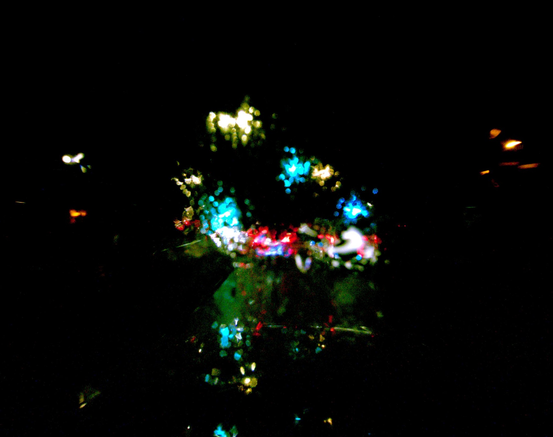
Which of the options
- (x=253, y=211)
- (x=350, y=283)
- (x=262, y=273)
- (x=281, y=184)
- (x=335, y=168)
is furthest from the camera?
(x=253, y=211)

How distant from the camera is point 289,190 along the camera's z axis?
58.1 metres

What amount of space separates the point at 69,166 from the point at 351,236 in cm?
2301

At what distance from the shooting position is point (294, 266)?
10141 mm

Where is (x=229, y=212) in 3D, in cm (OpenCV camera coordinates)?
(-294, -36, 1610)

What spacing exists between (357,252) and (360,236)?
0.55 m

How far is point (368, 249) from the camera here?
8.42 meters

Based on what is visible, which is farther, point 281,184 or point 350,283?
point 281,184

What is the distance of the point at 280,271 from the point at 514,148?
46.0 feet

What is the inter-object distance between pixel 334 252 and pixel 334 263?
349mm

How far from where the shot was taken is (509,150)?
13539 millimetres

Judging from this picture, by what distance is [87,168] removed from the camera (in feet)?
68.2

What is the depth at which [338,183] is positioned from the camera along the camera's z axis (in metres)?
17.1

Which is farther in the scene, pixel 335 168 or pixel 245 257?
pixel 335 168

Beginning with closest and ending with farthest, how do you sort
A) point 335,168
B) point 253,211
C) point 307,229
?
point 335,168
point 307,229
point 253,211

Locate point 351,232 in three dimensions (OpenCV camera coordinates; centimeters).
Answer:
(248, 44, 848)

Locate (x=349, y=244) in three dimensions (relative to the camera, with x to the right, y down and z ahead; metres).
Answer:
(2.39, 0.83, 8.34)

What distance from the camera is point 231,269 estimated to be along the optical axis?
9577 mm

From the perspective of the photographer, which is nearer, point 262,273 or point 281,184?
point 262,273

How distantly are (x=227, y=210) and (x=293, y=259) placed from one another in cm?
719

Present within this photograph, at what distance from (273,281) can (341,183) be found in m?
9.39

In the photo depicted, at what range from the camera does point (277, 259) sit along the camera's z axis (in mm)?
10229

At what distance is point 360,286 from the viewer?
828 centimetres
